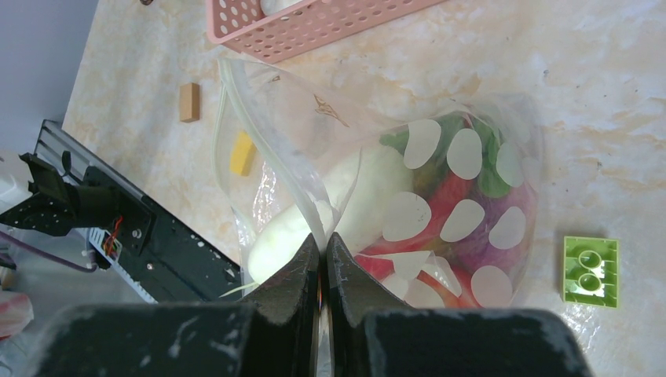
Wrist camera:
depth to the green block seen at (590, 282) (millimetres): 237
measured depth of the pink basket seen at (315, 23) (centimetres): 32.2
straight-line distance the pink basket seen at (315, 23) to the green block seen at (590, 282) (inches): 12.3
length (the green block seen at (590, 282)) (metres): 0.046
